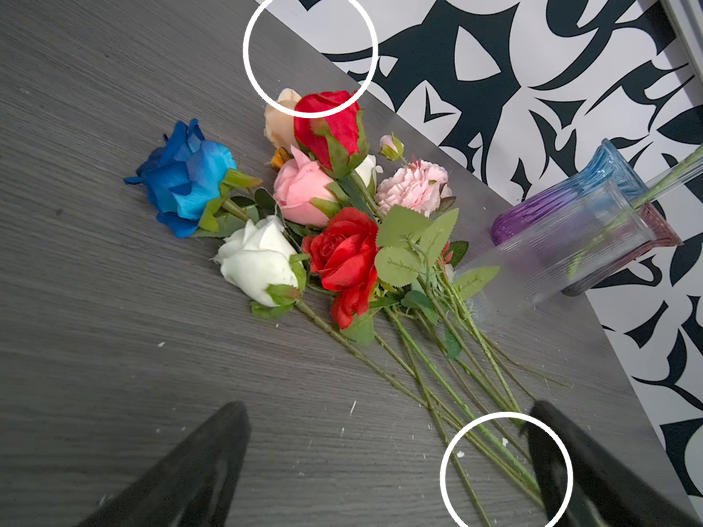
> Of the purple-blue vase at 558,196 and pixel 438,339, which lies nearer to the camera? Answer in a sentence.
It's pixel 438,339.
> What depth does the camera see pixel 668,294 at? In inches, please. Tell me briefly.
About 24 inches from the camera.
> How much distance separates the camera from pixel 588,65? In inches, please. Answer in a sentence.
Its depth is about 20 inches.
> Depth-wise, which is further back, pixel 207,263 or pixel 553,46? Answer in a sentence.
That's pixel 553,46.
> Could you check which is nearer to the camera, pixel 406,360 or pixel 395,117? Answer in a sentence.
Pixel 406,360 sits closer.
